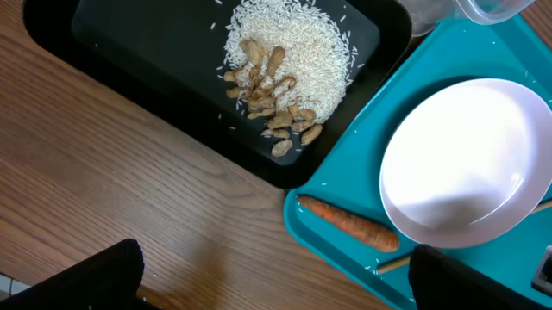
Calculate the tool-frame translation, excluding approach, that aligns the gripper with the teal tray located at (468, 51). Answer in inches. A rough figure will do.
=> Right by 7 in and up by 2 in
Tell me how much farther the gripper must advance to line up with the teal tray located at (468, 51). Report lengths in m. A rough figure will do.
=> 0.22 m
